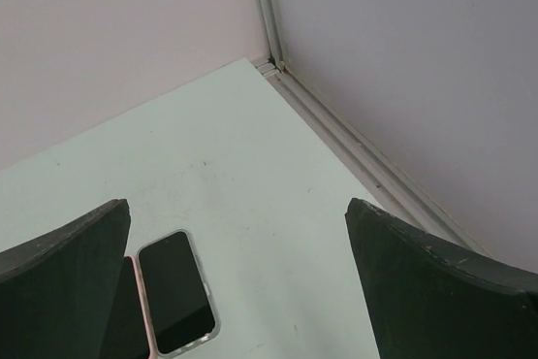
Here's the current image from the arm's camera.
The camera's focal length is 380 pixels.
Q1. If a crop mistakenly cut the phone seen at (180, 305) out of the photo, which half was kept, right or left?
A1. Right

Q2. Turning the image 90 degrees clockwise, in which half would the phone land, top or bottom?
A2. Top

